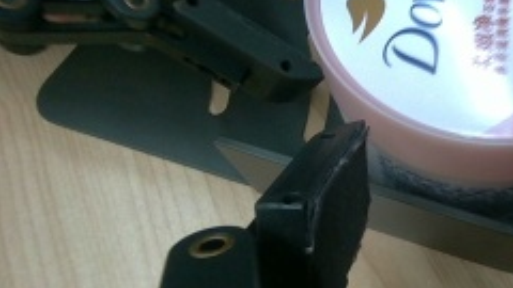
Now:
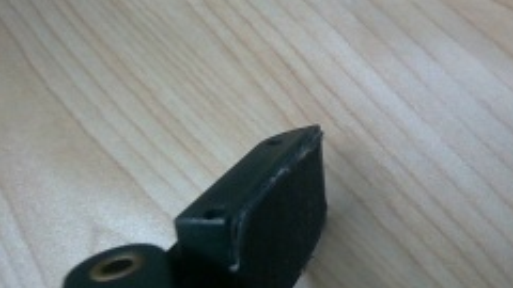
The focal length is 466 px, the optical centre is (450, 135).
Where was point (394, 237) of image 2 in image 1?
out of view
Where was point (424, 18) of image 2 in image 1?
hidden
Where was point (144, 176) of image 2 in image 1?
out of view
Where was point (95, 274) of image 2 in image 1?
on the gripper
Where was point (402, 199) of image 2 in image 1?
out of view
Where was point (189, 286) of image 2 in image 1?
on the gripper
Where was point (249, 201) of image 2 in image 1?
on the gripper
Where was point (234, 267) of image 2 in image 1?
on the gripper
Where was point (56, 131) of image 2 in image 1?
out of view
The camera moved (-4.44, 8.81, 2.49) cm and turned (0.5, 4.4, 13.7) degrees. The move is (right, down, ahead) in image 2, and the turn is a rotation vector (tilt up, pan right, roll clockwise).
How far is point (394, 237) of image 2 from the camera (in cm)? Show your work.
In image 1: out of view, so can't triangulate
Depth ~ 10.1 cm
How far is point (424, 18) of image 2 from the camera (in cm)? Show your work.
In image 1: hidden, so can't triangulate
Depth ~ 13.0 cm
